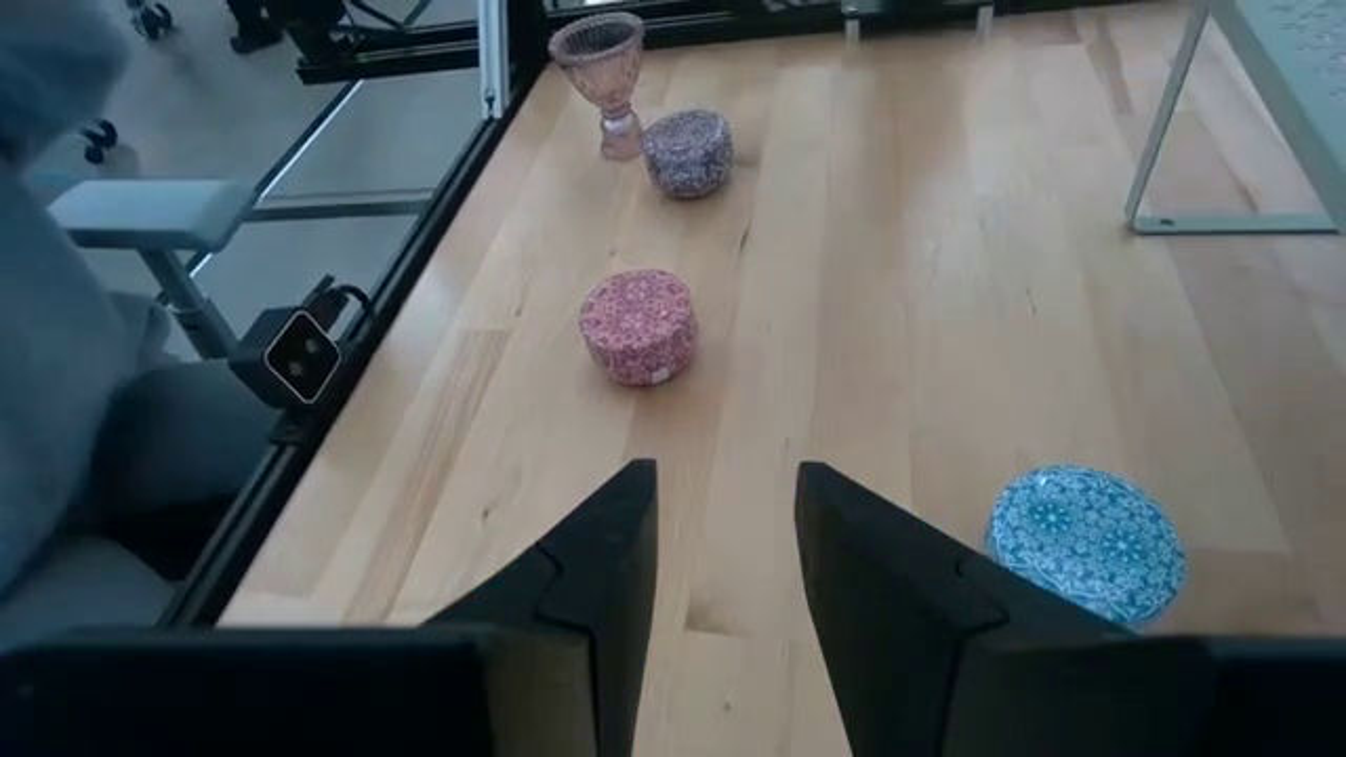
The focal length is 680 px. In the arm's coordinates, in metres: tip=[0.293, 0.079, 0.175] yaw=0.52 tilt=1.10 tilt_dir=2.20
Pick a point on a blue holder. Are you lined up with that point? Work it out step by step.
Blue holder: at (1086, 541)
Going straight down, the gripper lands: below the image
Gap right in the image ≈ 0.111 m
Gap up in the image ≈ 0.060 m
Image right, in the arm's axes = (cos(yaw), sin(yaw)) = (cos(0.52), sin(0.52)) = (0.868, 0.497)
Image up, in the arm's axes = (-sin(yaw), cos(yaw)) = (-0.497, 0.868)
Move = gap right × image right + gap up × image up = 0.111 × (0.868, 0.497) + 0.060 × (-0.497, 0.868) = (0.067, 0.107) m
Goal = tip + move = (0.293, 0.079) + (0.067, 0.107) = (0.360, 0.186) m
Length of the move = √(0.067² + 0.107²) = 0.126 m
Lined up (within 0.02 m)? 0.126 ≥ 0.02, so no
